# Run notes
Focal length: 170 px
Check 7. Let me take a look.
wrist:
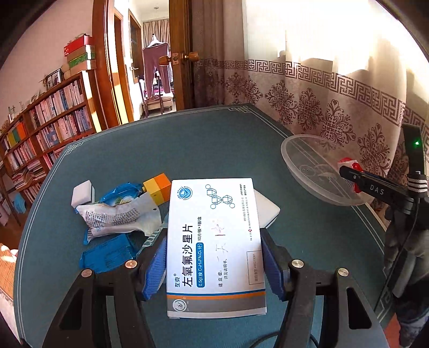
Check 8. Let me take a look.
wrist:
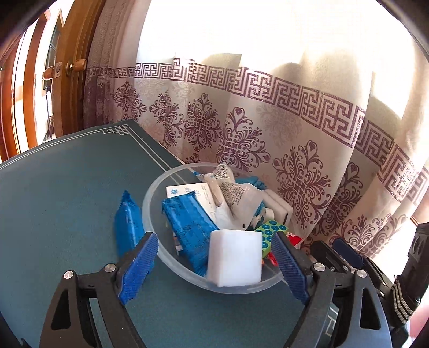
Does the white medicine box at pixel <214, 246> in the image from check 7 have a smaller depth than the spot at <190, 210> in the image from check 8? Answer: Yep
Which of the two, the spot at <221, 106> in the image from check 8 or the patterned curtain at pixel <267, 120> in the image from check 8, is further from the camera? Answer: spot at <221, 106> in the image from check 8
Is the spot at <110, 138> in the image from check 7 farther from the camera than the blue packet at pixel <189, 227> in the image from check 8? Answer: Yep
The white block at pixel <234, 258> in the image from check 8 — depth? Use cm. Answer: 13.1
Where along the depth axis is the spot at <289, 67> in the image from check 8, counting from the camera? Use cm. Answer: 18.9
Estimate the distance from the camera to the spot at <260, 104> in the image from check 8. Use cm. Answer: 23.6
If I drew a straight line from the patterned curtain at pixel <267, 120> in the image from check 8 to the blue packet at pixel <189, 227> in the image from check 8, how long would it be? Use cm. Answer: 21.1
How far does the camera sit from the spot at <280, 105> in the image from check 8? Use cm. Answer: 23.2
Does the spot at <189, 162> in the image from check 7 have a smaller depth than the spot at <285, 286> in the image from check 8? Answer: Nope
